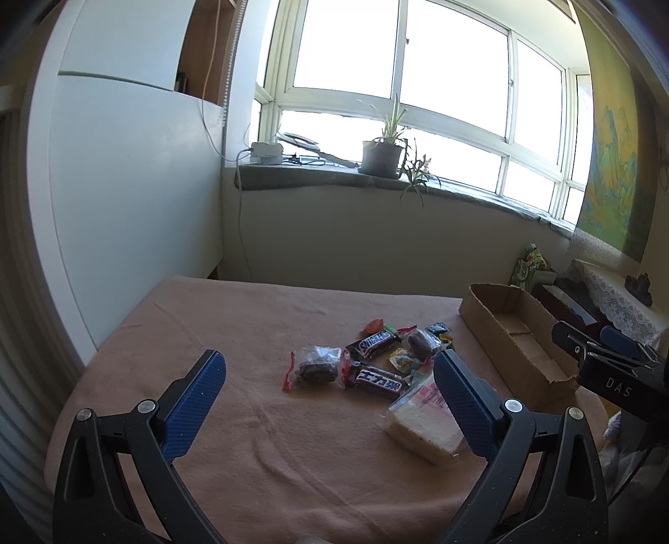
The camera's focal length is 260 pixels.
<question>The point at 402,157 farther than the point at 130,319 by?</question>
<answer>40.9 centimetres</answer>
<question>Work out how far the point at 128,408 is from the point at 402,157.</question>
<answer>89.1 centimetres</answer>
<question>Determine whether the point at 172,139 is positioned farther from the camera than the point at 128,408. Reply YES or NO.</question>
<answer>YES</answer>
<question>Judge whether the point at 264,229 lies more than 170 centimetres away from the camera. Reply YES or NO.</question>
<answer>NO</answer>
